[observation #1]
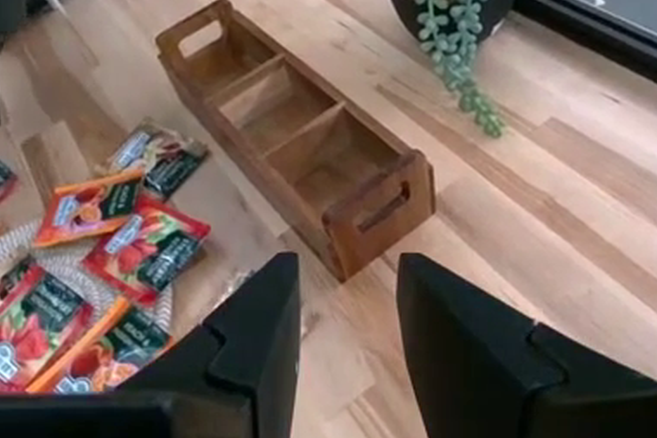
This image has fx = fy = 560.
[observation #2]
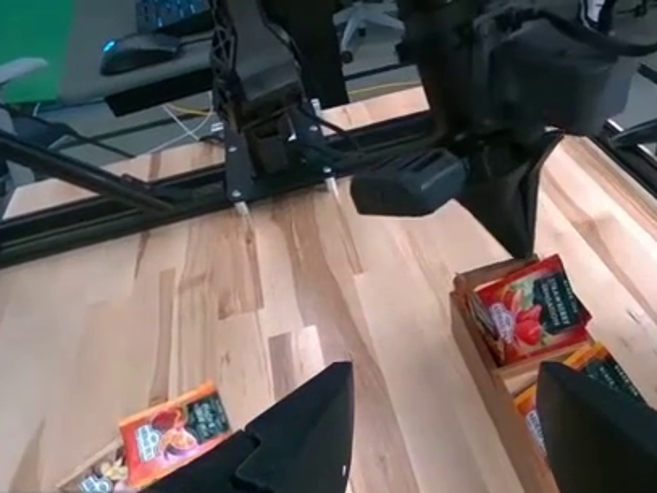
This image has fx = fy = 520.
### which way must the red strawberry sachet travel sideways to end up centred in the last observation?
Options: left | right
left

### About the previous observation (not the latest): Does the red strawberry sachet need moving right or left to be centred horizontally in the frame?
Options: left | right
right

